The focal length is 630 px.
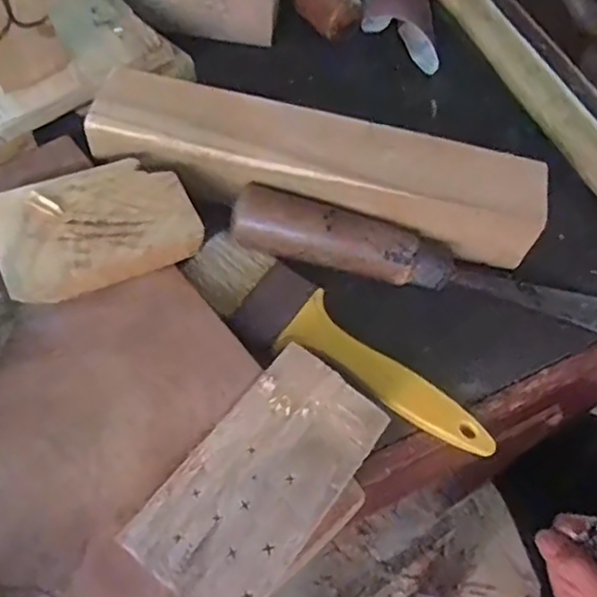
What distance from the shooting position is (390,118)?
0.443 m

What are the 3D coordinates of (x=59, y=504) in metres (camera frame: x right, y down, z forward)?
(-0.099, 0.085, 0.262)

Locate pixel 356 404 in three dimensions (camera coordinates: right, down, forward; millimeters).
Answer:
(26, 48, 286)

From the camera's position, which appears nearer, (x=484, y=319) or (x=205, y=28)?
(x=484, y=319)

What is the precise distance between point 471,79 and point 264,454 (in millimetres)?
293

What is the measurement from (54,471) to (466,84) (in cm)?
34.4

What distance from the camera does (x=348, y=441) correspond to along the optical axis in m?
0.276

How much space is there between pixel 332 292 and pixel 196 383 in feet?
0.317

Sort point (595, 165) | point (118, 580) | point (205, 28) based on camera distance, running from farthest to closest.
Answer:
point (205, 28)
point (595, 165)
point (118, 580)

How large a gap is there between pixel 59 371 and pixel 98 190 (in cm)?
9.3

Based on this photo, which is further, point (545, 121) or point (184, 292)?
point (545, 121)

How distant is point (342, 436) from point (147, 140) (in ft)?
0.597

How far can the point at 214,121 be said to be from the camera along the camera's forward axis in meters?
0.337

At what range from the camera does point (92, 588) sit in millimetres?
249

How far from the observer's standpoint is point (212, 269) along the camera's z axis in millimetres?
331

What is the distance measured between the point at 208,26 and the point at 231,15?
0.057 ft

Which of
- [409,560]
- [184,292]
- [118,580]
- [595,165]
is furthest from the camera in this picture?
[409,560]

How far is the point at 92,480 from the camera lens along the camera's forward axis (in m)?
0.267

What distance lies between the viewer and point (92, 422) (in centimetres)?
27.9

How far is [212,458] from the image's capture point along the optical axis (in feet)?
0.881

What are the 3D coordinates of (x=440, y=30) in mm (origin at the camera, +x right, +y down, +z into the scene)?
(96, -182, 430)

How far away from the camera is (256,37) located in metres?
0.422

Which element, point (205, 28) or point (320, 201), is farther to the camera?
point (205, 28)
